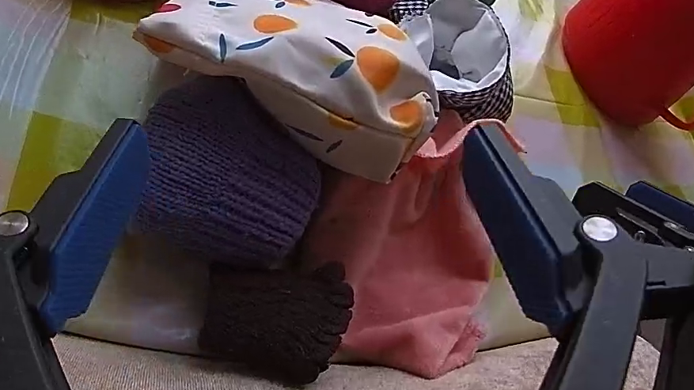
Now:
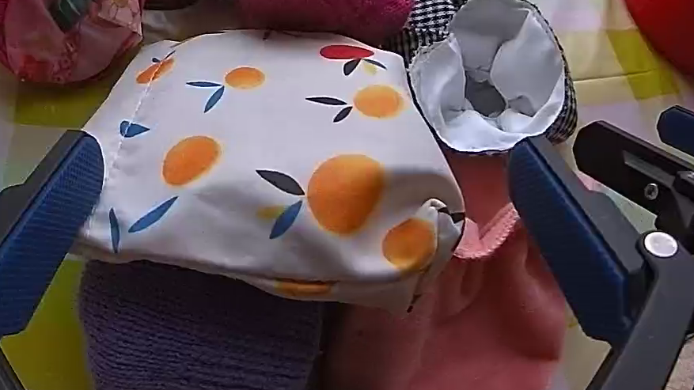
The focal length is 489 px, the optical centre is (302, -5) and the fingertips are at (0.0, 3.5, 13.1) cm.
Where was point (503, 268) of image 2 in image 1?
[447, 190]
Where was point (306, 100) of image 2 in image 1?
[347, 20]
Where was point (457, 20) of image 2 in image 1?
[432, 9]
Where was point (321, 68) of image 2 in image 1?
[340, 7]
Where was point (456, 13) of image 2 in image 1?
[431, 5]
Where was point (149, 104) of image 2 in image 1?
out of view
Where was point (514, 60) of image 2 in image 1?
[470, 42]
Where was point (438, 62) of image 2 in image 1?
[418, 26]
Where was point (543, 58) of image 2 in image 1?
[491, 42]
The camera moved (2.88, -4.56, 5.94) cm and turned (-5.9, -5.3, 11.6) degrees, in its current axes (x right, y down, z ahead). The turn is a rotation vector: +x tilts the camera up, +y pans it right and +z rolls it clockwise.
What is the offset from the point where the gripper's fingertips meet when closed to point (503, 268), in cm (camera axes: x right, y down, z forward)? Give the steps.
Same point in image 1: (447, 190)
Lens distortion: too large to triangulate
Estimated depth ≈ 14.1 cm
Right of the camera ≈ 7.0 cm
Down from the camera ≈ 9.6 cm
Offset = (right, down, depth) - fingertips = (7.0, 9.6, 14.1) - (0.0, 3.5, 13.1) = (7.0, 6.1, 1.0) cm
Between the fingers? no
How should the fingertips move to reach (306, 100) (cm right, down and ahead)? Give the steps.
Same point in image 1: (347, 20)
Lens distortion: small
Without the rotation = (347, 20) rotated by (5.9, 5.3, -11.6) degrees = (392, -44)
Disparity in y = -44 - 100 = -144 px
Pixels from centre = -44 - (-5) = -39 px
Depth = (focal length × move down - pixels from centre × move ahead) / disparity = (489 × (-4.56) - (-39) × 5.94) / (-144) = (-2229.84 - (-231.66)) / (-144) = -1998.18 / (-144) = 13.9 cm
Right of the camera = (x - centre x) × depth / focal length = (306 - 302) × 13.9 / 489 = 0.1 cm
Down from the camera = (y - centre y) × depth / focal length = (100 - (-5)) × 13.9 / 489 = 3.0 cm
Offset = (right, down, depth) - fingertips = (0.1, 3.0, 13.9) - (0.0, 3.5, 13.1) = (0.1, -0.5, 0.8) cm
Between the fingers? maybe
